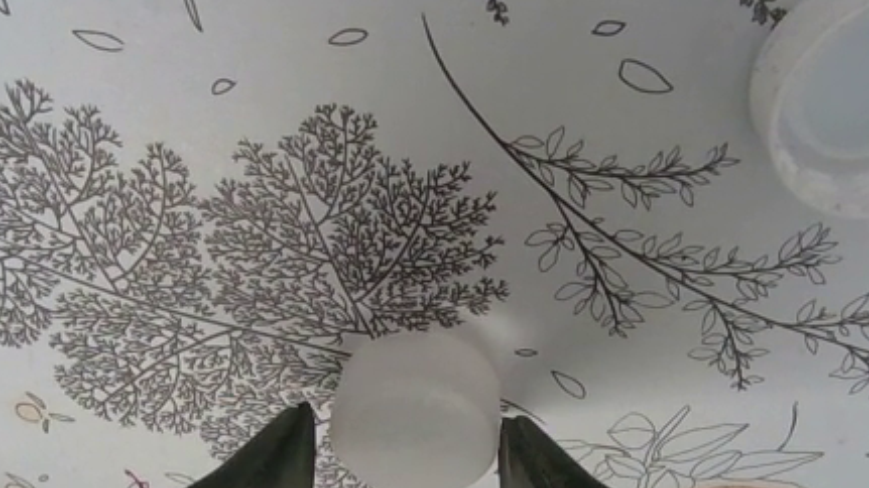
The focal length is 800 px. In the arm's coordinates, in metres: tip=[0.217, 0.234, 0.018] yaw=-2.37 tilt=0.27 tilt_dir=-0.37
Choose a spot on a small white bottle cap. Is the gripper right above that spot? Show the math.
Small white bottle cap: at (416, 414)
Where the gripper would land: (406, 427)
Offset right in the image ≈ 0.003 m
Offset up in the image ≈ 0.011 m
Image right, in the arm's axes = (cos(yaw), sin(yaw)) = (cos(-2.37), sin(-2.37)) = (-0.717, -0.697)
Image up, in the arm's axes = (-sin(yaw), cos(yaw)) = (0.697, -0.717)
Move = offset right · image right + offset up · image up = 0.003 · (-0.717, -0.697) + 0.011 · (0.697, -0.717) = (0.006, -0.010) m
Goal = tip + move = (0.217, 0.234) + (0.006, -0.010) = (0.223, 0.224) m
Distance to move = √(0.006² + (-0.010)²) = 0.012 m
Lined up (within 0.02 m)? 0.012 < 0.02, so yes
